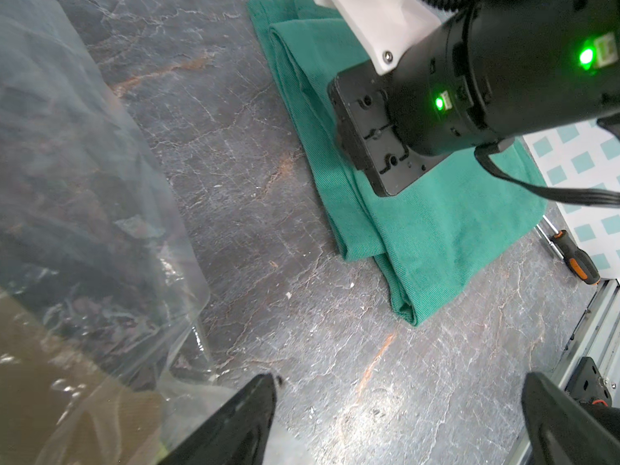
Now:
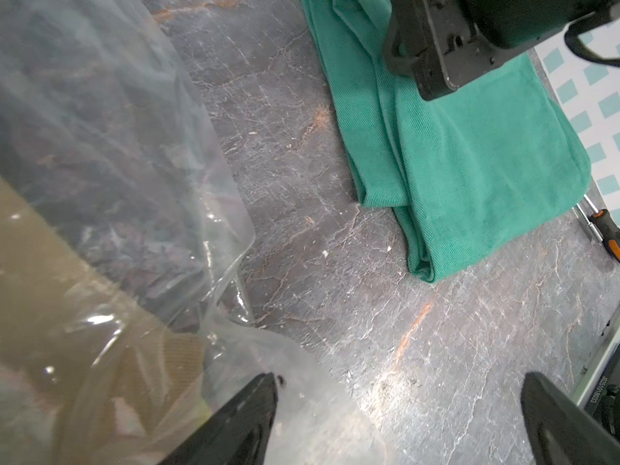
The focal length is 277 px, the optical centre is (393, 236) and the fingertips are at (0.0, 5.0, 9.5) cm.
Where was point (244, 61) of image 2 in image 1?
[210, 118]
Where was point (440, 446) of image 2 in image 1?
out of view
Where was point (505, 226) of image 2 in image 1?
[474, 261]
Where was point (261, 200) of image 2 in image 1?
[225, 249]
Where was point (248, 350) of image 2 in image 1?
[203, 402]
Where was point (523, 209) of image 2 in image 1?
[490, 239]
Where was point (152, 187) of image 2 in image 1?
[109, 263]
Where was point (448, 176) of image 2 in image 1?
[420, 228]
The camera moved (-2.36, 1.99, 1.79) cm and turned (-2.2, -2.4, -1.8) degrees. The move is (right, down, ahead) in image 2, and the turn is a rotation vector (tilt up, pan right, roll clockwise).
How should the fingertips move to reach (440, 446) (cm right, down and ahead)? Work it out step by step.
Same point in image 1: out of view, so can't triangulate
Depth by eye: about 20.9 cm
Right of the camera: about 3.6 cm
Down from the camera: about 14.8 cm
From the fingertips = (right, down, depth) - fingertips = (3.6, 14.8, 20.9) - (0.0, 5.0, 9.5) = (3.6, 9.8, 11.4) cm
Between the fingers? no
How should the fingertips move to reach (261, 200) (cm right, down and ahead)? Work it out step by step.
Same point in image 1: (225, 249)
Lens distortion: small, but non-square pixels can throw off triangulation
Depth by eye: about 18.4 cm
Right of the camera = (x - centre x) * depth / focal length = (261 - 393) * 18.4 / 277 = -8.8 cm
Down from the camera = (y - centre y) * depth / focal length = (200 - 236) * 18.4 / 277 = -2.4 cm
From the fingertips = (right, down, depth) - fingertips = (-8.8, -2.4, 18.4) - (0.0, 5.0, 9.5) = (-8.8, -7.4, 8.9) cm
Between the fingers? no
